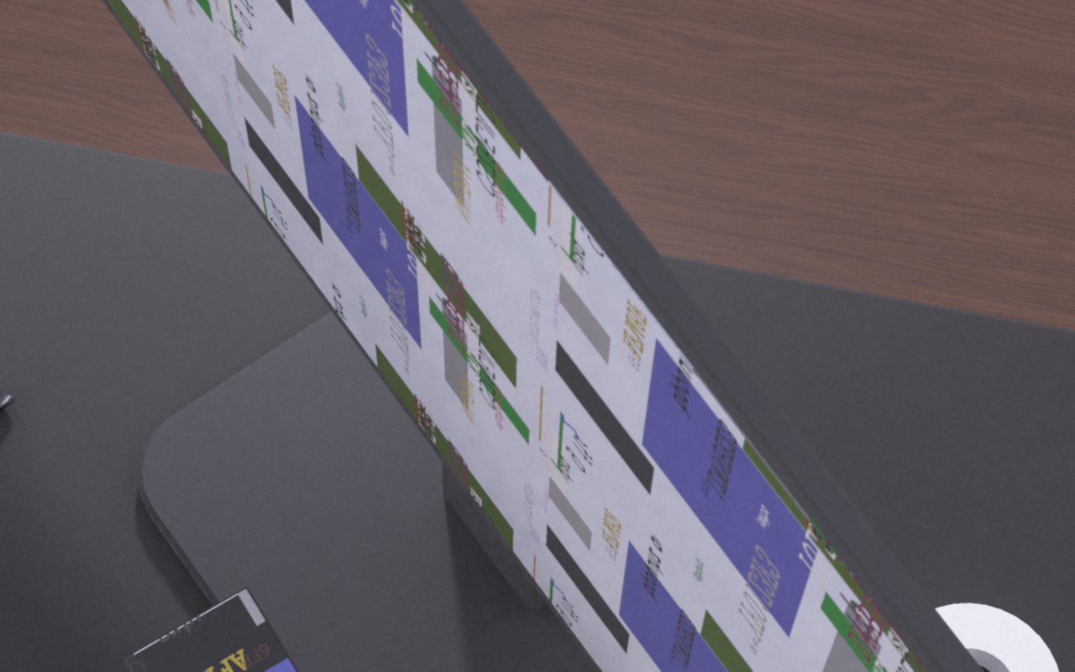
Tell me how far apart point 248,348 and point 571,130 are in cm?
98.1

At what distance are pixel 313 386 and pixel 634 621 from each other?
0.270 meters

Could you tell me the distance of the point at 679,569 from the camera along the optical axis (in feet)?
2.923

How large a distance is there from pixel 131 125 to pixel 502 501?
1.184 meters

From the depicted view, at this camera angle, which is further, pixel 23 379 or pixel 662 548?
pixel 23 379

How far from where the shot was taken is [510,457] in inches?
39.54

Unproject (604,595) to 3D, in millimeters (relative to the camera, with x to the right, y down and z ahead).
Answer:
(20, 78, 1001)

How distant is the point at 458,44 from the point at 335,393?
1.503ft

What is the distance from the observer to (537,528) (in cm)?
103.3

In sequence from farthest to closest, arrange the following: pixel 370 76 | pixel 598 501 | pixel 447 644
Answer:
pixel 447 644, pixel 598 501, pixel 370 76

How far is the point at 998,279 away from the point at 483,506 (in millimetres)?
1125

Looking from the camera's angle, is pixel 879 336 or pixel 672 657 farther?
pixel 879 336

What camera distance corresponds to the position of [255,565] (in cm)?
119.9

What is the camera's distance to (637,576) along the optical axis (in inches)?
37.13

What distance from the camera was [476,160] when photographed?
82.2 centimetres

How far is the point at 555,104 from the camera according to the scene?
2206mm

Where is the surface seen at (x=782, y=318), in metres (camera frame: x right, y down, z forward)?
(0.091, -0.006, 1.244)

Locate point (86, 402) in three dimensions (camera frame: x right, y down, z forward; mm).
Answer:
(-166, 25, 1230)

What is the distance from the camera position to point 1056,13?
2233 millimetres

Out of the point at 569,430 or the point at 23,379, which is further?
the point at 23,379

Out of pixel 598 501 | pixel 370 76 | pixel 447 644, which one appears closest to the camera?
pixel 370 76

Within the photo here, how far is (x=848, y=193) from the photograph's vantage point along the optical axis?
2187mm

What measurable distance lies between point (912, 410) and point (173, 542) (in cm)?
27.6
